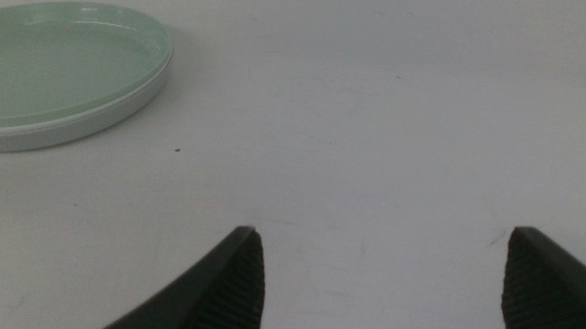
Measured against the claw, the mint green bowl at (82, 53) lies left.
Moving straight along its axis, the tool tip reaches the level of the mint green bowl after 0.315 meters.
